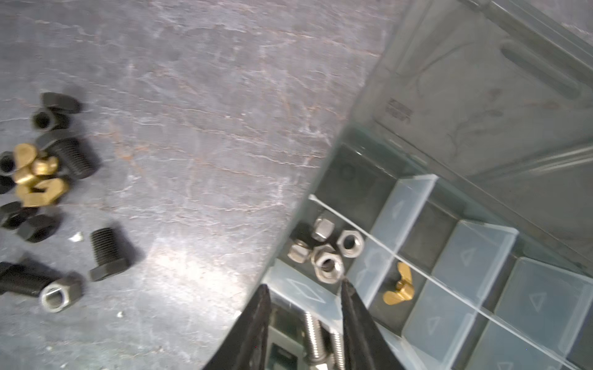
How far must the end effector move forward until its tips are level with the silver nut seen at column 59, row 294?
6.3 centimetres
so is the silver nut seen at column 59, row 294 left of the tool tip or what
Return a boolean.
True
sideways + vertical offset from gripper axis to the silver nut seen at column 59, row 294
22.5 centimetres to the left and 8.5 centimetres down
